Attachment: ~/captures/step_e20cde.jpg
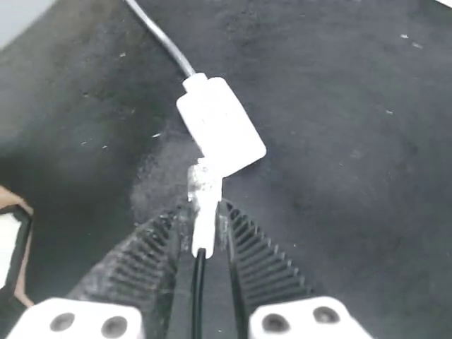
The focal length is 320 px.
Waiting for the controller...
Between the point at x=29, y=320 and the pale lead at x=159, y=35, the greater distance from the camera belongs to the pale lead at x=159, y=35.
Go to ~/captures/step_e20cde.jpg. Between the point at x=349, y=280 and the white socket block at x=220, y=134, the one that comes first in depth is the white socket block at x=220, y=134.
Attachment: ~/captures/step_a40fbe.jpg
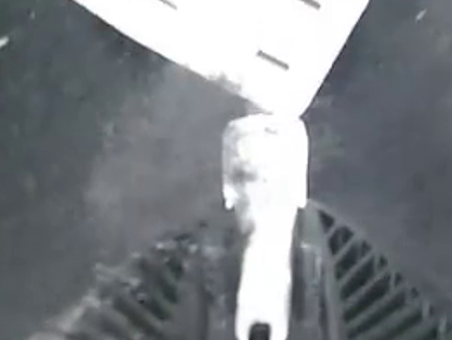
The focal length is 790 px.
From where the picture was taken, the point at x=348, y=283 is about 4.5 inches away.
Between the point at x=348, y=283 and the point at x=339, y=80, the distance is 2.2 inches.
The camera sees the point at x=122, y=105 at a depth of 6.5 inches.
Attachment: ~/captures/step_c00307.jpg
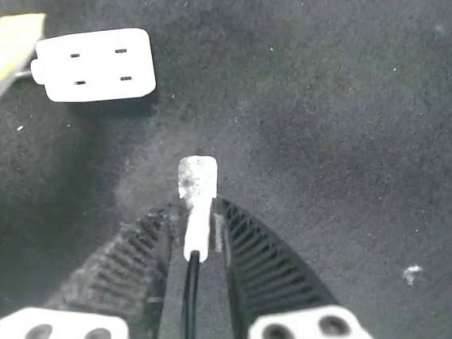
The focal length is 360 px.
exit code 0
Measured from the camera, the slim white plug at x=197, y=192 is 5.5 inches away.
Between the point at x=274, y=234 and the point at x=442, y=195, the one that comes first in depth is the point at x=274, y=234.
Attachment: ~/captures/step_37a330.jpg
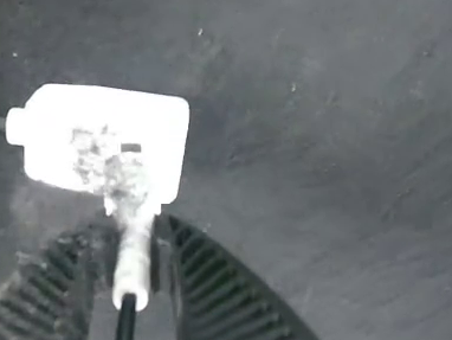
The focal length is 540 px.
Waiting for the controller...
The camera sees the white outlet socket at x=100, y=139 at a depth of 6.1 inches.
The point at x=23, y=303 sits 3.8 inches from the camera.
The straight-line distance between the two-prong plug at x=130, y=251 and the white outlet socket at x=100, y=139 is 1.6 inches.
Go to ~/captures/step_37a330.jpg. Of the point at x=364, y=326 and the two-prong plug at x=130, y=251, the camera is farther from the point at x=364, y=326.
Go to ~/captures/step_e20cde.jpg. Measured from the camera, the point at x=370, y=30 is 7.0 inches away.
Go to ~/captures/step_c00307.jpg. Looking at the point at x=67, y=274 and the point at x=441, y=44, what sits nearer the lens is the point at x=441, y=44.
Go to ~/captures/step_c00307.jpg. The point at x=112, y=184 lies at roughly 7.9 inches from the camera.
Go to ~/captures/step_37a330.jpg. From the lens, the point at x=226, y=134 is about 7.1 inches away.
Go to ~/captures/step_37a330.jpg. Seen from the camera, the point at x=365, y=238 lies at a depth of 8.0 inches.
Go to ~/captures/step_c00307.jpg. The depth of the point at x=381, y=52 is 7.0 inches.
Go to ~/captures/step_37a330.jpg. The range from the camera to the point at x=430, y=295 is 8.5 inches.
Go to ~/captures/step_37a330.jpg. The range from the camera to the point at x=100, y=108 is 6.1 inches.
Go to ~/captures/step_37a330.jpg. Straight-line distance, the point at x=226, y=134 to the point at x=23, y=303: 3.9 inches.
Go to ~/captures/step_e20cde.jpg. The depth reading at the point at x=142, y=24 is 7.0 inches.
